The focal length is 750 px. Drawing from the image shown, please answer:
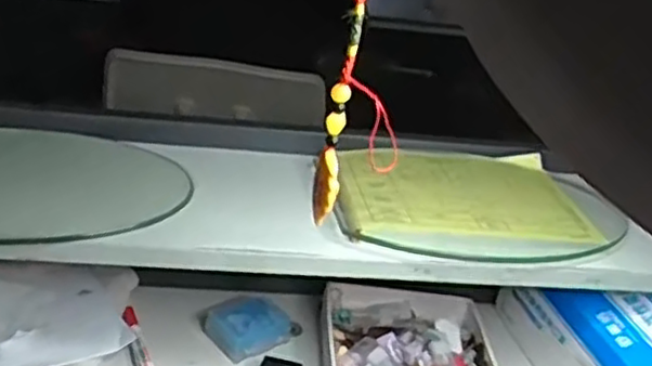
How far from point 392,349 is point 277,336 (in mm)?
94

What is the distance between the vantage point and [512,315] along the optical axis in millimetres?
673

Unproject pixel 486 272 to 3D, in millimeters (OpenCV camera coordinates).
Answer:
(105, 59, 508)

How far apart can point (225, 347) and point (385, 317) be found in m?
0.133

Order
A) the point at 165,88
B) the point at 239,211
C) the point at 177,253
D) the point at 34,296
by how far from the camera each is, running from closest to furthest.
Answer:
the point at 177,253, the point at 239,211, the point at 34,296, the point at 165,88

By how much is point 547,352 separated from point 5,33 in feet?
5.587

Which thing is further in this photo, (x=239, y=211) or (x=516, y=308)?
(x=516, y=308)

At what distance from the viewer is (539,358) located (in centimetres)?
63.6

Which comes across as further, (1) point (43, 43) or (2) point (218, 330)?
(1) point (43, 43)

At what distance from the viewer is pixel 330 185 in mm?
317

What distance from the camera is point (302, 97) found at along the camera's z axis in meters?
1.208

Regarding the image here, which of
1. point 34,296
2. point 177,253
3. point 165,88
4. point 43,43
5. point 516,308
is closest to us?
point 177,253

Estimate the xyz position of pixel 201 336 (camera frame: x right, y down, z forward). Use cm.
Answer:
(-10.0, 12.4, 60.8)

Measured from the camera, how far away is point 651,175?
0.183 m

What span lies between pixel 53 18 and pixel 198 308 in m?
1.457

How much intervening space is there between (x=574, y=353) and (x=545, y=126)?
0.432 metres

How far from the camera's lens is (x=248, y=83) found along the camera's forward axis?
3.935 feet

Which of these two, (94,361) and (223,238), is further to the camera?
(94,361)

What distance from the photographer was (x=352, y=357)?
22.75 inches

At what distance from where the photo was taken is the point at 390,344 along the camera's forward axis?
1.918 feet

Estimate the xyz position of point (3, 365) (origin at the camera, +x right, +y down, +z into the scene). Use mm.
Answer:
(-223, 127, 511)

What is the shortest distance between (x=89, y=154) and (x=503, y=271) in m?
0.310

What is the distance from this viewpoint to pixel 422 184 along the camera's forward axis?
565mm
